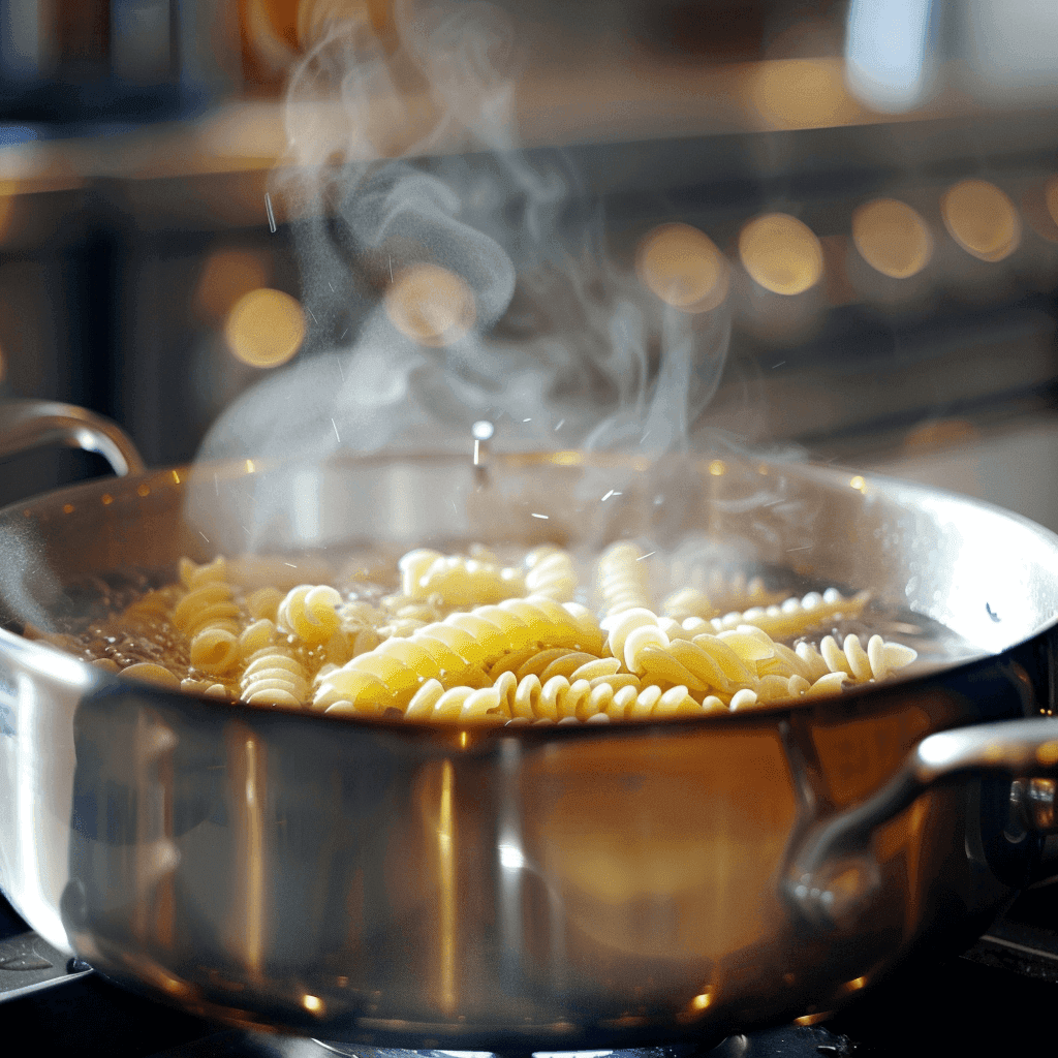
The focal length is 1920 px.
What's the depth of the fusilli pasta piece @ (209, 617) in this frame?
From the viewpoint of this photo, the fusilli pasta piece @ (209, 617) is 49.1 cm away.
